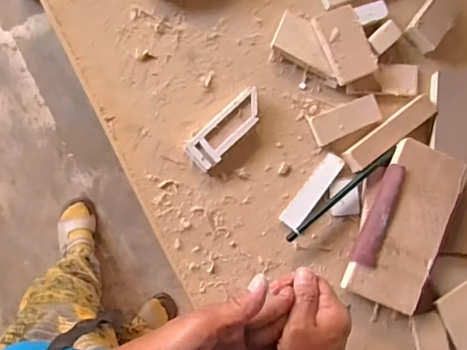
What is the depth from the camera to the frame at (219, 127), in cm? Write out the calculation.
Opposite edges: (189, 158), (258, 96)
Actual size across the line of sight ~ 8.7 cm
Size in pixels = sqrt((258 - 189)**2 + (158 - 96)**2) = 93 px
Focal length ~ 480 px
Distance from the camera = focal length * actual size / size in pixels = 480 * 8.7 / 93 = 44.9 cm
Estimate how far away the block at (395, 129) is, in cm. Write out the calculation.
Opposite edges: (348, 166), (431, 101)
Actual size across the line of sight ~ 10.4 cm
Size in pixels = sqrt((431 - 348)**2 + (166 - 101)**2) = 105 px
Distance from the camera = focal length * actual size / size in pixels = 480 * 10.4 / 105 = 47.5 cm
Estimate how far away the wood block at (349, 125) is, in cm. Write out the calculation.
Opposite edges: (313, 134), (378, 106)
Actual size across the line of sight ~ 7.0 cm
Size in pixels = sqrt((378 - 313)**2 + (134 - 106)**2) = 71 px
Distance from the camera = focal length * actual size / size in pixels = 480 * 7.0 / 71 = 47.3 cm
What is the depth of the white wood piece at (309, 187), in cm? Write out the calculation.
Opposite edges: (338, 157), (286, 226)
Actual size across the line of sight ~ 8.5 cm
Size in pixels = sqrt((338 - 286)**2 + (226 - 157)**2) = 86 px
Distance from the camera = focal length * actual size / size in pixels = 480 * 8.5 / 86 = 47.4 cm
